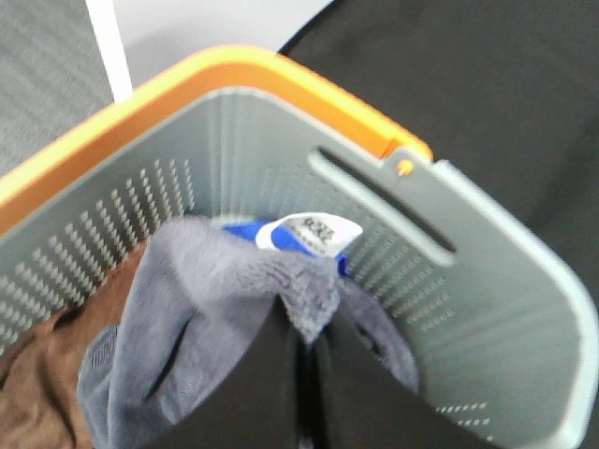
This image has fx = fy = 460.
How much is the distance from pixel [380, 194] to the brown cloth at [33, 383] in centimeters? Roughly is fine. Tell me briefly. Just about 24 cm.
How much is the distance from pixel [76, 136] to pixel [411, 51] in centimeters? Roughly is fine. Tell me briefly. Just about 43 cm.
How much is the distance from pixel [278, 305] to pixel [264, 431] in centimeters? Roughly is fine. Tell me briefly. Just about 5 cm.
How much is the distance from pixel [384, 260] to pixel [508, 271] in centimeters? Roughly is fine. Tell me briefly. Just about 10 cm.
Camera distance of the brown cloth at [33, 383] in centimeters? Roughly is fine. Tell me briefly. About 28 cm from the camera.
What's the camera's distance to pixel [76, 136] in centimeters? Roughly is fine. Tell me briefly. Around 23 cm.
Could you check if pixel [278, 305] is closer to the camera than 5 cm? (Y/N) N
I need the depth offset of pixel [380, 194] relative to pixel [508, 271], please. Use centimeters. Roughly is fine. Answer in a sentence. Pixel [380, 194] is farther by 5 cm.
